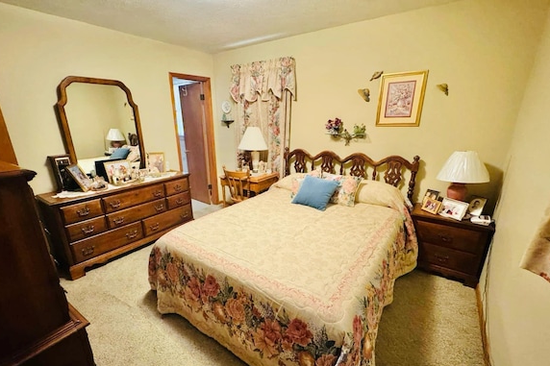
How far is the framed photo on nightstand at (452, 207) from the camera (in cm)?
221.7
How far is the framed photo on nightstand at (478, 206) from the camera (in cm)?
222.3
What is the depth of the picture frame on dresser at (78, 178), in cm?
248.8
